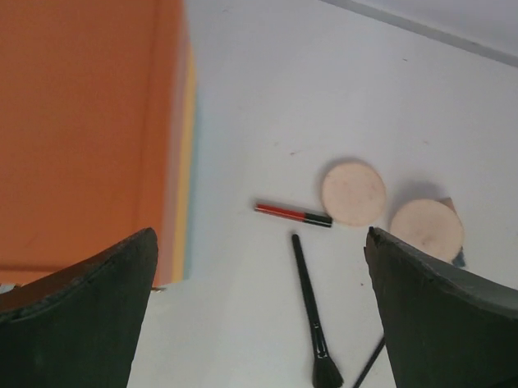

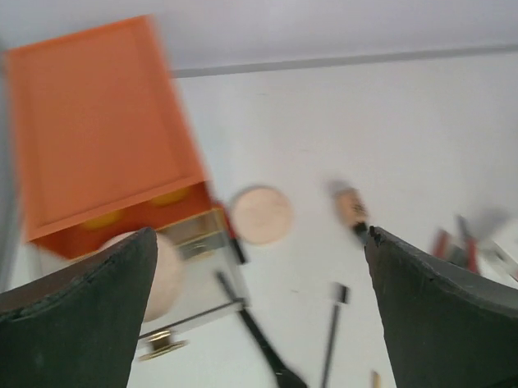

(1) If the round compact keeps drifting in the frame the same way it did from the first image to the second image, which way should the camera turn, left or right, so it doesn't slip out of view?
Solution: Left
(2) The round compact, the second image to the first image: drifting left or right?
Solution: Right
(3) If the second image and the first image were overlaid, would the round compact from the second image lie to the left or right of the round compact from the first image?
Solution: Left
